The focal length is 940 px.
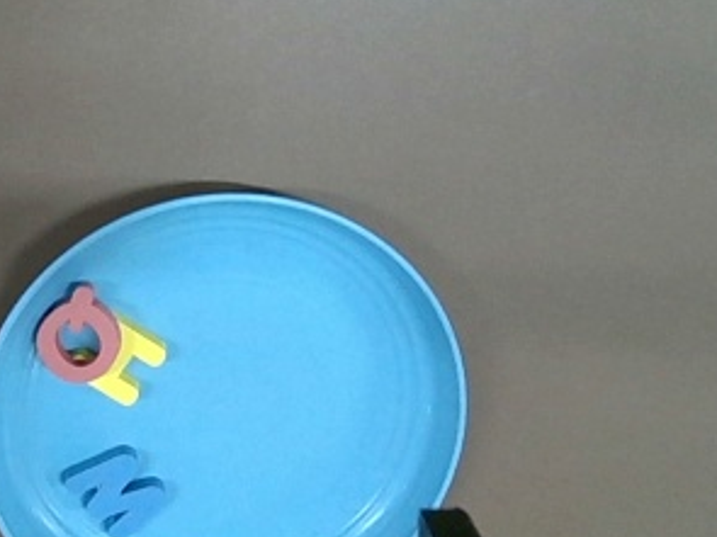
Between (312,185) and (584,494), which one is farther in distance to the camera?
(584,494)

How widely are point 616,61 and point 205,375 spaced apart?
211 mm

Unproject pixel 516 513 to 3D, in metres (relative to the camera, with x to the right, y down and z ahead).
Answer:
(0.069, 0.111, 0.457)

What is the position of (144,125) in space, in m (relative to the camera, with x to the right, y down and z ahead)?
(-0.082, -0.055, 0.352)

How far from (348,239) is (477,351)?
0.284 feet

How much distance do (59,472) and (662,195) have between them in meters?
0.279

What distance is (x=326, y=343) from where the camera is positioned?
0.399 m

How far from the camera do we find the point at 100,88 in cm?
34.3

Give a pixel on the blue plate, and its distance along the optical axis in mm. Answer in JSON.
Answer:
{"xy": [343, 399], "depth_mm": 410}

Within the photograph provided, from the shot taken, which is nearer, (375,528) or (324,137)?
(324,137)

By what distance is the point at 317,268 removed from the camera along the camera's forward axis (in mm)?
384

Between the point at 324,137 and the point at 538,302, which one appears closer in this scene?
the point at 324,137

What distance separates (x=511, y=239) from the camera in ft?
1.344

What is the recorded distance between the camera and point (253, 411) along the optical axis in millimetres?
401

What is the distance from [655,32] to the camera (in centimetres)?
39.7

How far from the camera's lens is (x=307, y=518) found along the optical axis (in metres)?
0.422

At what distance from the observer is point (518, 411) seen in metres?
0.439

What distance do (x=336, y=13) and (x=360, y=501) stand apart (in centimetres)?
21.0
